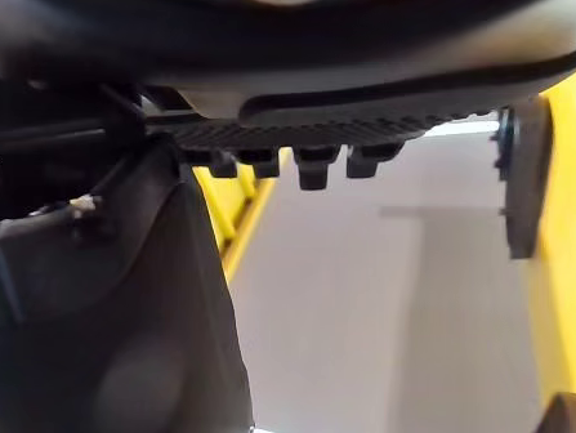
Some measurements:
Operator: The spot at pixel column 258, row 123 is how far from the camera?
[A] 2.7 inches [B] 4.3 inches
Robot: [A]
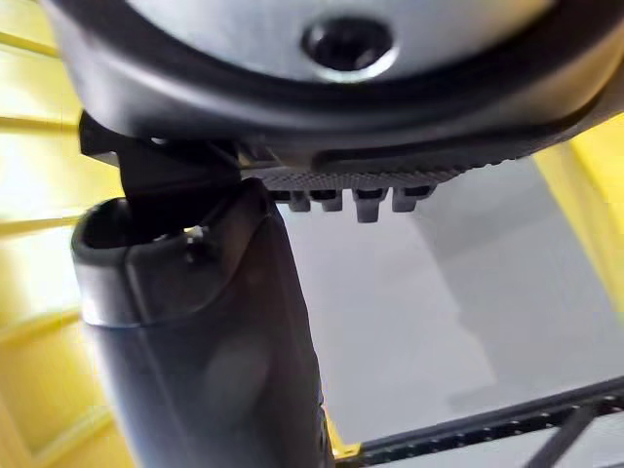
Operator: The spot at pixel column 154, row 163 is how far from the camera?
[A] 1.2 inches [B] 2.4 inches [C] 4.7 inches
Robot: [B]
